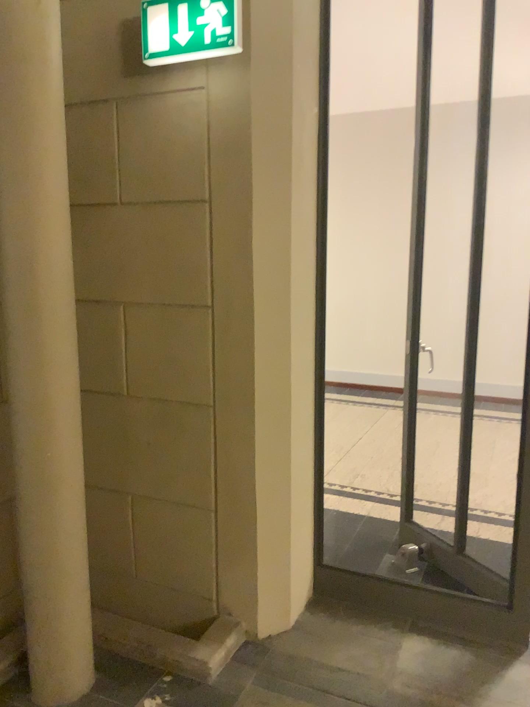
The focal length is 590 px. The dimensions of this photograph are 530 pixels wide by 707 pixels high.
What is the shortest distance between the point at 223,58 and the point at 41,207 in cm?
84

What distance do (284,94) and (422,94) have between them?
3.16 feet

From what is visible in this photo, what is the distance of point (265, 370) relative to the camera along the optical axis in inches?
86.7

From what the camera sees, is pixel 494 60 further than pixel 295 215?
Yes

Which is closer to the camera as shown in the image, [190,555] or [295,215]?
[295,215]

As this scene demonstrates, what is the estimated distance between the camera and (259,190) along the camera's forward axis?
2.10 meters

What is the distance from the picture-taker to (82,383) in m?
2.51

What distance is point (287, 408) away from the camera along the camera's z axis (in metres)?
2.28

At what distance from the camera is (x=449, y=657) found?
2213 millimetres

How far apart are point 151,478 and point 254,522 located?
476mm

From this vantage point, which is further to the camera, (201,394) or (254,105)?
(201,394)

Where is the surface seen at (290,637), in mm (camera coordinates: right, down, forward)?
(104, 1166, 2342)

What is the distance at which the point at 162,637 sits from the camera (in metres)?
2.24

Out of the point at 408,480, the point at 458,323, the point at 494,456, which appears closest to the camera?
the point at 408,480

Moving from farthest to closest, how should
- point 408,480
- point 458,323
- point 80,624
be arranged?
point 458,323
point 408,480
point 80,624

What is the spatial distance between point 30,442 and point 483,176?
1791 mm

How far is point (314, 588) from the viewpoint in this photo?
263 centimetres

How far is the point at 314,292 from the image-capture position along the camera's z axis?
2408mm

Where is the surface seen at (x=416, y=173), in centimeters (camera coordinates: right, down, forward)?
(71, -80, 272)

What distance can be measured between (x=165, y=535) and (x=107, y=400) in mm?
615

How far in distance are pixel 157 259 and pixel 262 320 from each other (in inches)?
19.1

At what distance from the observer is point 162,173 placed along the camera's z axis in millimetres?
2221

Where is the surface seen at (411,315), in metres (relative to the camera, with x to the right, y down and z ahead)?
(0.73, -0.15, 2.92)
